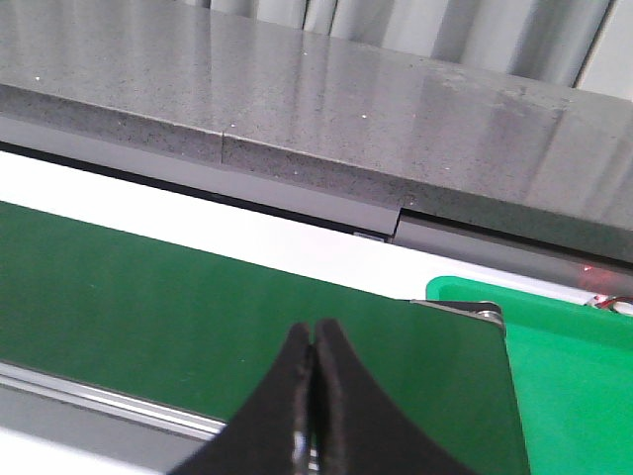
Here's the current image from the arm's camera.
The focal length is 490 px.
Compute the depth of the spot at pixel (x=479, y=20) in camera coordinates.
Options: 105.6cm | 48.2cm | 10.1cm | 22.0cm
105.6cm
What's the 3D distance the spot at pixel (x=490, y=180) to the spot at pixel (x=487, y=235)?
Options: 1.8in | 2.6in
2.6in
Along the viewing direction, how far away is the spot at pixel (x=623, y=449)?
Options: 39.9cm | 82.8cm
39.9cm
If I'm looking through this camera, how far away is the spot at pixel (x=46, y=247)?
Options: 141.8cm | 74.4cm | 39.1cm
39.1cm
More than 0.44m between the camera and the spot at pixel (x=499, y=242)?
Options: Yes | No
Yes
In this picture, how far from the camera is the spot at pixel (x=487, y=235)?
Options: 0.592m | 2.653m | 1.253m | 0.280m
0.592m
